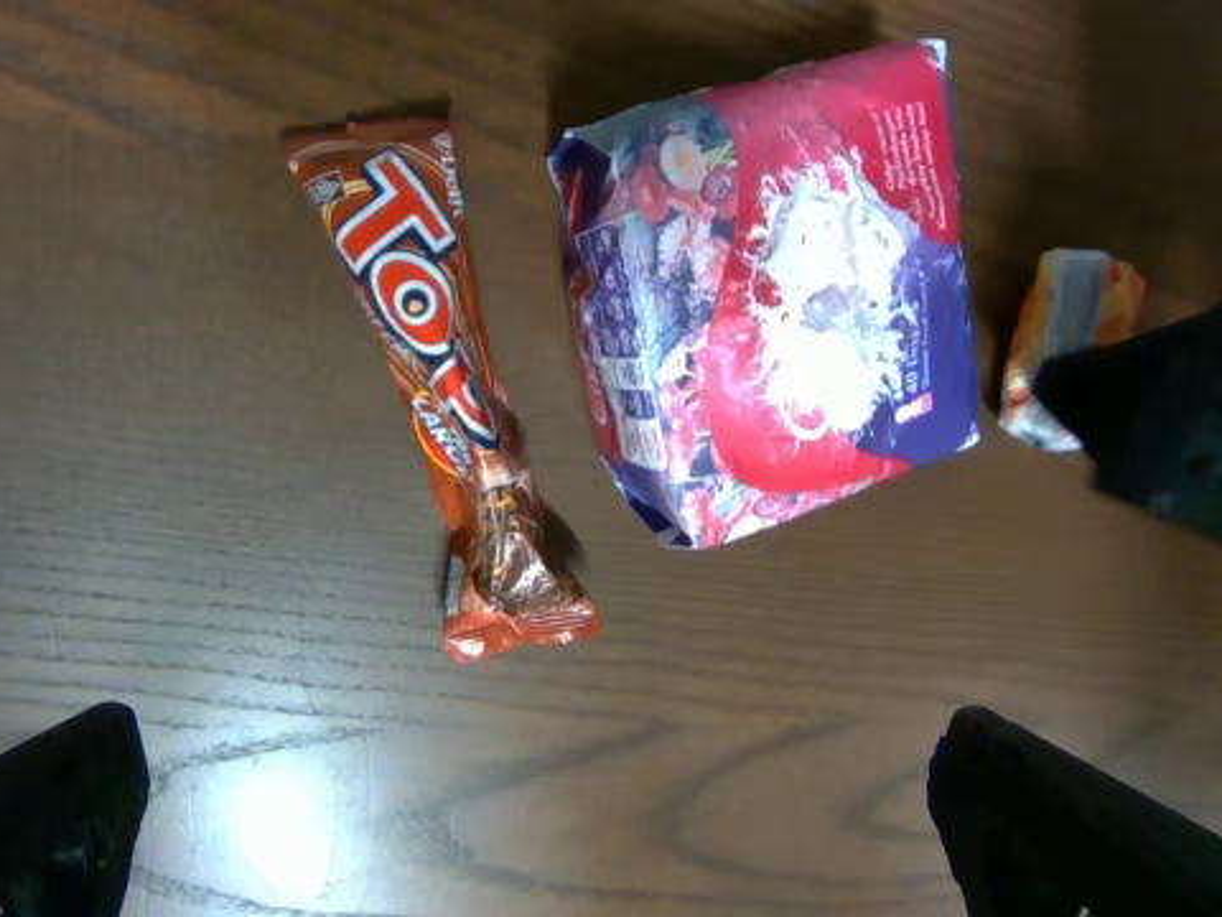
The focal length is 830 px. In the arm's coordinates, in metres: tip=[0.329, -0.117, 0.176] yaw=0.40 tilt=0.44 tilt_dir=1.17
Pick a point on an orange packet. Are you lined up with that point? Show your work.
Orange packet: at (372, 169)
Spot straight below the gripper: (347, 479)
Gap right in the image: about 0.006 m
Gap up in the image: about 0.094 m
Image right, in the arm's axes = (cos(yaw), sin(yaw)) = (cos(0.40), sin(0.40)) = (0.921, 0.389)
Image up, in the arm's axes = (-sin(yaw), cos(yaw)) = (-0.389, 0.921)
Move = gap right * image right + gap up * image up = 0.006 * (0.921, 0.389) + 0.094 * (-0.389, 0.921) = (-0.031, 0.089) m
Target = tip + move = (0.329, -0.117) + (-0.031, 0.089) = (0.298, -0.028) m
Distance to move = sqrt((-0.031)^2 + 0.089^2) = 0.094 m
Lined up (within 0.02 m)? 0.094 >= 0.02, so no
